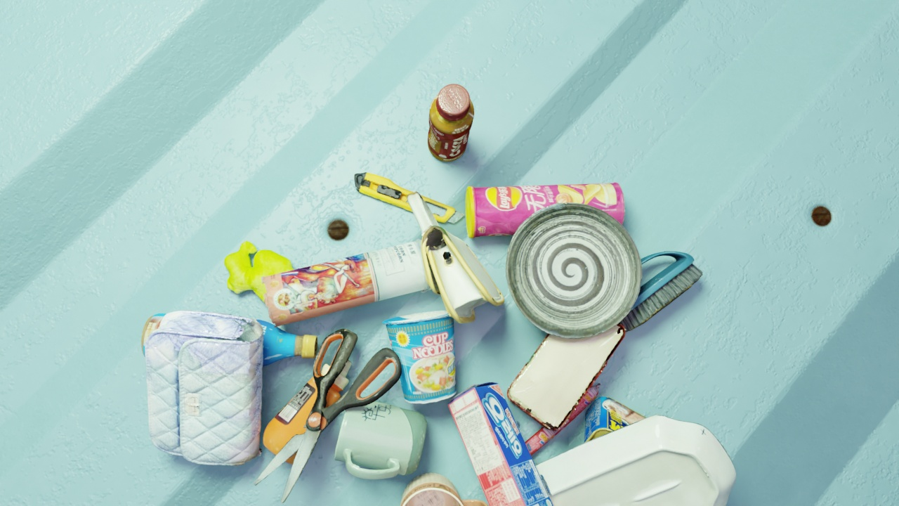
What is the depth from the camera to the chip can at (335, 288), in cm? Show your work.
Edge pixels: (265, 303), (423, 264)
True size parallel to the image plane ~ 21.6 cm
Size in pixels = sqrt((423 - 265)**2 + (303 - 264)**2) = 163 px
Focal length ~ 640 px
Depth = focal length * true size / size in pixels = 640 * 21.6 / 163 = 84.8 cm
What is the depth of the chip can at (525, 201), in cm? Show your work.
Edge pixels: (465, 212), (624, 207)
True size parallel to the image plane ~ 22.1 cm
Size in pixels = sqrt((624 - 465)**2 + (212 - 207)**2) = 159 px
Depth = focal length * true size / size in pixels = 640 * 22.1 / 159 = 89.0 cm
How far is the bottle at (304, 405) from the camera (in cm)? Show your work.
Edge pixels: (263, 445), (350, 363)
True size parallel to the image plane ~ 15.8 cm
Size in pixels = sqrt((350 - 263)**2 + (445 - 363)**2) = 120 px
Depth = focal length * true size / size in pixels = 640 * 15.8 / 120 = 84.3 cm
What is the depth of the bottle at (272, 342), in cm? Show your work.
Edge pixels: (143, 327), (317, 349)
True size parallel to the image plane ~ 23.2 cm
Size in pixels = sqrt((317 - 143)**2 + (349 - 327)**2) = 175 px
Depth = focal length * true size / size in pixels = 640 * 23.2 / 175 = 84.8 cm
